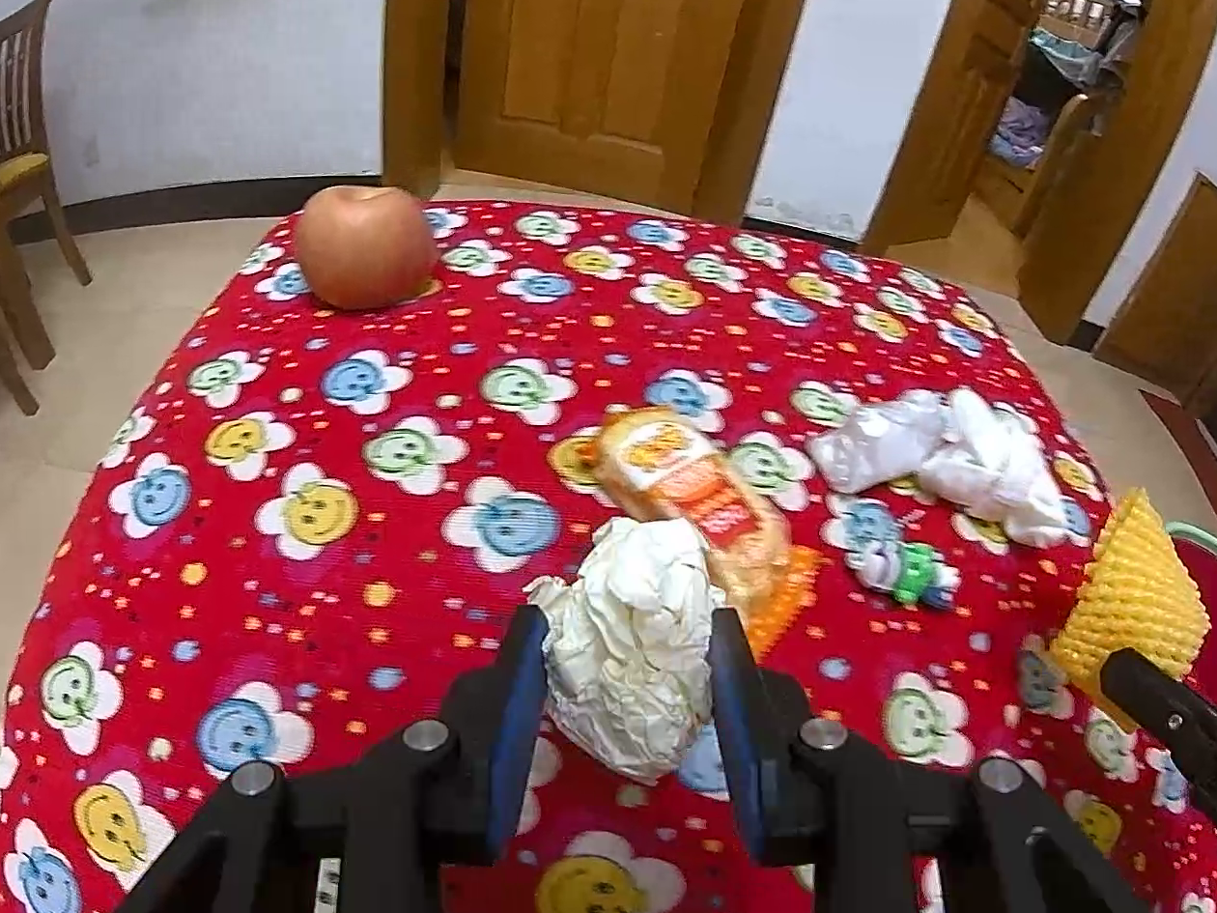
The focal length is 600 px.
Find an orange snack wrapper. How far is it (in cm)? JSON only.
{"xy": [699, 499], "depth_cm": 20.4}
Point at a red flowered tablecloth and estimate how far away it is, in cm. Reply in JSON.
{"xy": [352, 606], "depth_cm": 17.5}
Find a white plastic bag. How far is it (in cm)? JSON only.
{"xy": [941, 461], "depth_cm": 23.8}
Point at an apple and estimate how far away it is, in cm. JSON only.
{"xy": [366, 245], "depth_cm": 25.3}
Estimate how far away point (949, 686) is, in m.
0.191
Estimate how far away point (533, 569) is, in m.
0.198
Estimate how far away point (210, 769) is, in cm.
12.5
